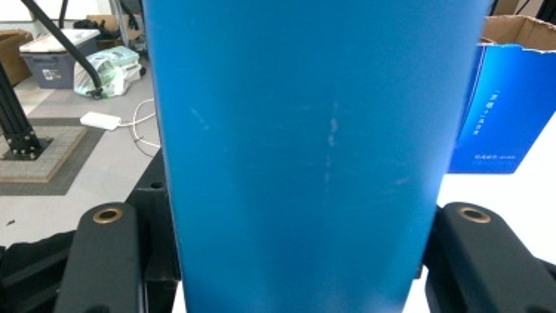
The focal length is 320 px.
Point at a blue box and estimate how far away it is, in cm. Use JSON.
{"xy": [510, 97], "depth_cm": 32.9}
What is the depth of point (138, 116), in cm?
182.7
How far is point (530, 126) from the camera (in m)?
0.35
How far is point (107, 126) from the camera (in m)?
1.72
